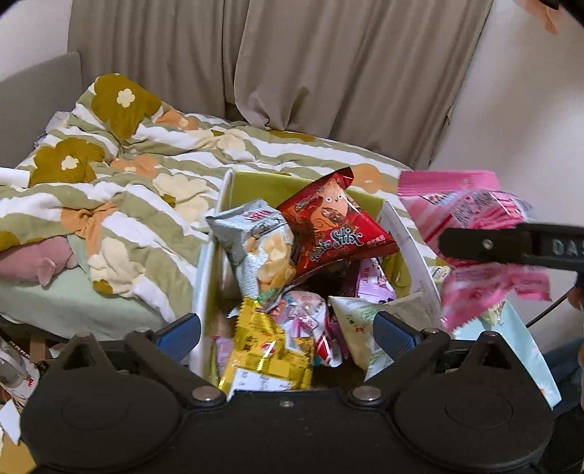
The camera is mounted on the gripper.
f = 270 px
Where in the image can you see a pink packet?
x=471, y=215

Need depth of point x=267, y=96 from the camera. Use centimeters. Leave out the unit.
118.2

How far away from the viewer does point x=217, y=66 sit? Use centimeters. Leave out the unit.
106.2

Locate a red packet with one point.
x=335, y=229

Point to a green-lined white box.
x=255, y=185

